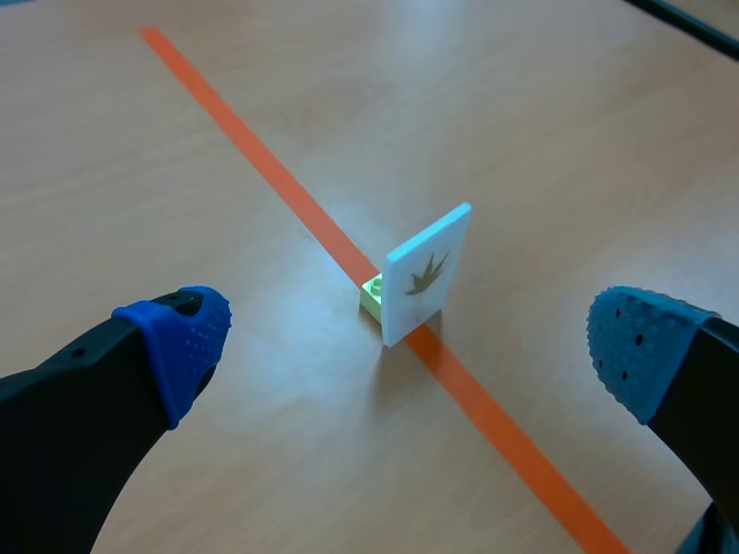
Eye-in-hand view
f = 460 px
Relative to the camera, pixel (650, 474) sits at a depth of 253 mm.
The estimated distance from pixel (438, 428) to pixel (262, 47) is 366 mm.
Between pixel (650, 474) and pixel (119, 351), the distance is 282 mm.
